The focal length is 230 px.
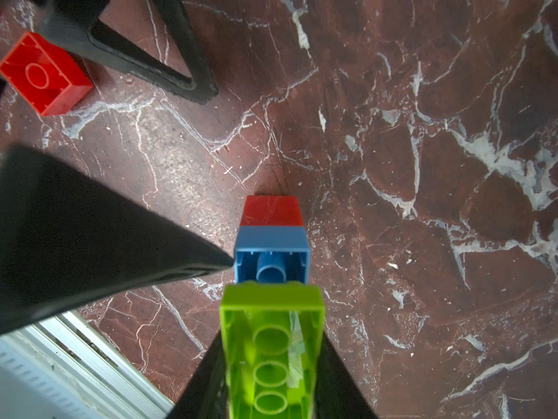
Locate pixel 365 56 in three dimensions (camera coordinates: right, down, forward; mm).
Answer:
(58, -96, 158)

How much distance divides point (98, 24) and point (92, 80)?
64 millimetres

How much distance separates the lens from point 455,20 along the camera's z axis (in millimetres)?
153

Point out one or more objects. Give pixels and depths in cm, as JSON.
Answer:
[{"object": "lime-green brick", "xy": [271, 347], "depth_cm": 7.8}, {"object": "loose red lego brick", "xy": [45, 74], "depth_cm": 13.7}]

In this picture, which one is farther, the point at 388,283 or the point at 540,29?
the point at 388,283

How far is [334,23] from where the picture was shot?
0.151 metres

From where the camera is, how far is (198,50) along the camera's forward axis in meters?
0.117

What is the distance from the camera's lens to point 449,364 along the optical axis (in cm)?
28.5

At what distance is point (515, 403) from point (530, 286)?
0.188 meters

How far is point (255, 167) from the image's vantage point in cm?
18.5

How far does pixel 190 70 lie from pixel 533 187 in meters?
0.272

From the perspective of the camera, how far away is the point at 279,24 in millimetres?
150

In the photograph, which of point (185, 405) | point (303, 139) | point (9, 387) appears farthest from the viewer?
point (9, 387)

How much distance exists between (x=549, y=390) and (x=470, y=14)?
0.419 meters

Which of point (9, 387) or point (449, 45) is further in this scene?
point (9, 387)

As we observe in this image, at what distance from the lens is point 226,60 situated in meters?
0.156

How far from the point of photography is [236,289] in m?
0.074

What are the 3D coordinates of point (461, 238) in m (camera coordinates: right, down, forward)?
(0.163, 0.024, 0.217)
